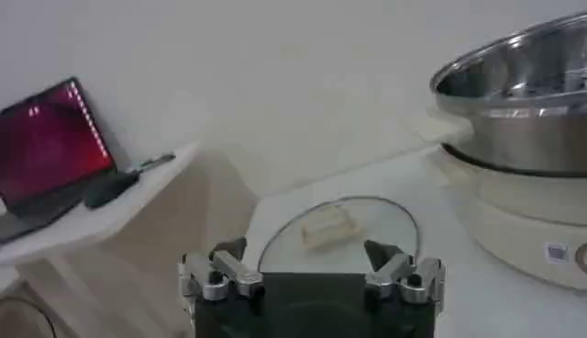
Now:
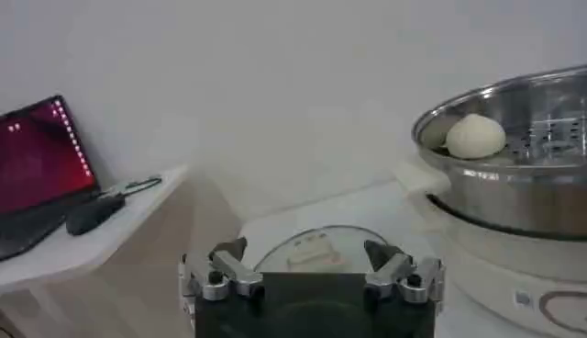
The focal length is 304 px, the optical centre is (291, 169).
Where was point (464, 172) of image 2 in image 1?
[490, 114]
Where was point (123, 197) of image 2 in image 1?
[138, 173]
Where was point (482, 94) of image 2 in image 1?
[509, 43]
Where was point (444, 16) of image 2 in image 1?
out of view
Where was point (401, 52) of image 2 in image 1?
[417, 13]
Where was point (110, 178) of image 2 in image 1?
[127, 158]
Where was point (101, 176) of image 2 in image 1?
[118, 157]
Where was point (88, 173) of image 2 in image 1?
[105, 153]
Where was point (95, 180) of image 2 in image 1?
[112, 160]
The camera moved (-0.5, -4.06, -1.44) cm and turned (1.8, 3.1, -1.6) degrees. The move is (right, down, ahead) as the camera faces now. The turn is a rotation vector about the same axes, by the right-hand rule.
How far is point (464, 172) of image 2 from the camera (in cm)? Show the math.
In image 1: (490, 114)
Lens distortion: small
Corrected for the turn = (490, 114) rotated by (-1.8, -3.1, 1.6) degrees = (468, 131)
Shift in y = 131 − 172 = -41 px
Pixels from centre = 131 − 169 = -38 px
Depth = (focal length × move down − pixels from centre × move ahead) / shift = (304 × (-4.06) − (-38) × (-1.44)) / (-41) = (-1234.24 − 54.72) / (-41) = -1288.96 / (-41) = 31.4 cm
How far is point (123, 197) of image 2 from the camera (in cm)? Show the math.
In image 1: (138, 173)
Lens distortion: small
Corrected for the turn = (138, 173) rotated by (-1.8, -3.1, 1.6) degrees = (116, 178)
Shift in y = 178 − 197 = -19 px
Pixels from centre = 178 − 169 = 9 px
Depth = (focal length × move down − pixels from centre × move ahead) / shift = (304 × (-4.06) − 9 × (-1.44)) / (-19) = (-1234.24 − (-12.96)) / (-19) = -1221.28 / (-19) = 64.3 cm
